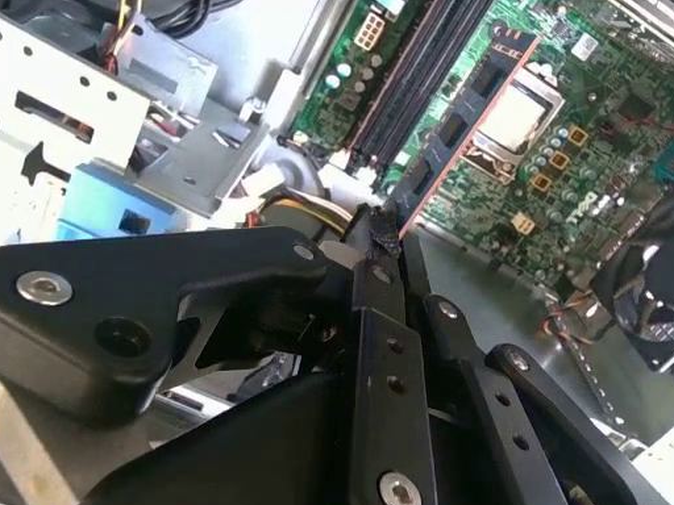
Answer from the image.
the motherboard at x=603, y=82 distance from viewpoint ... 12.7 in.
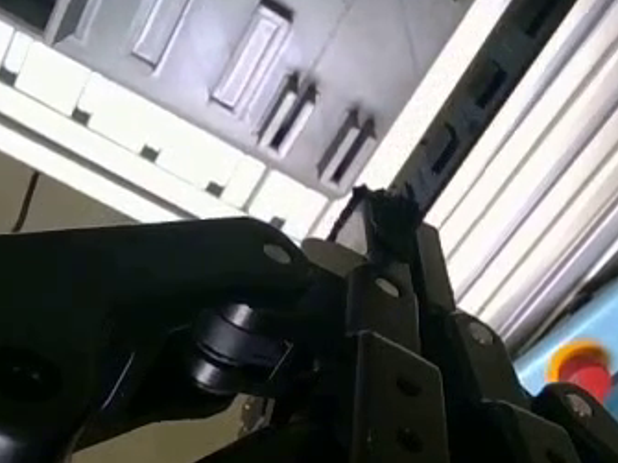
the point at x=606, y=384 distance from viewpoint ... 15.7 in.
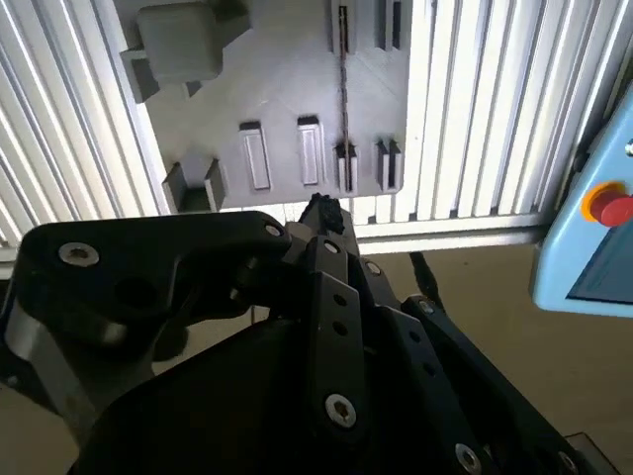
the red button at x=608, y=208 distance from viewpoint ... 12.3 in.
